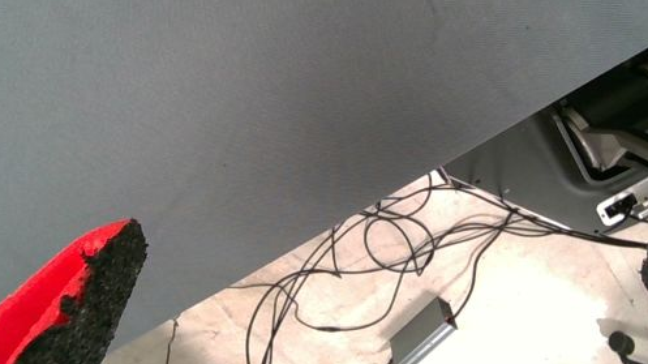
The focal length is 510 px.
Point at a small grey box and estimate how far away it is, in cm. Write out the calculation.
Pixel: (423, 333)
Edge pixels: (391, 362), (450, 308)
Size in pixels = √((450 - 391)² + (362 - 308)²) = 80 px
True size ≈ 23.6 cm
Distance from the camera = focal length · true size / size in pixels = 510 · 23.6 / 80 = 150.4 cm
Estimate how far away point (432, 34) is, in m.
0.233
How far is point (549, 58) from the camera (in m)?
0.241
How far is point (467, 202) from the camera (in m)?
1.324
